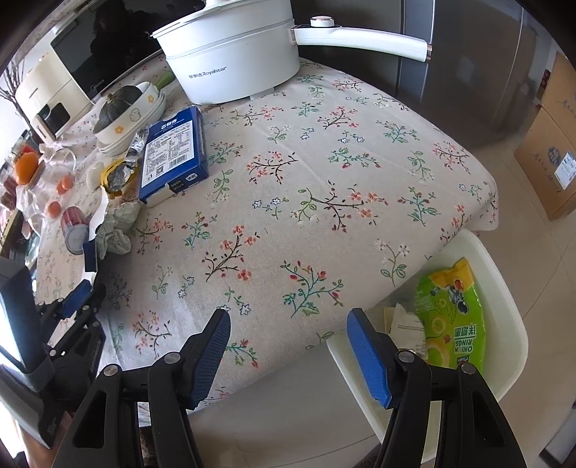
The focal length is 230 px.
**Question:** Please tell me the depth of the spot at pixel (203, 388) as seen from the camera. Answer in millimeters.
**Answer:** I'd say 66 millimeters.

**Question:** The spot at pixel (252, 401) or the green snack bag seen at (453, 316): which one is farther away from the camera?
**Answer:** Probably the spot at pixel (252, 401).

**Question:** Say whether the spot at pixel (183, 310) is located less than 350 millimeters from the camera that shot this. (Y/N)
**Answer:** Y.

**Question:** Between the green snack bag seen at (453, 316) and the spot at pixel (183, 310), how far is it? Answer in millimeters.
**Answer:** They're about 353 millimeters apart.

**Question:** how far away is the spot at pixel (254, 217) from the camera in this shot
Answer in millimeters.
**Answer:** Looks like 211 millimeters.

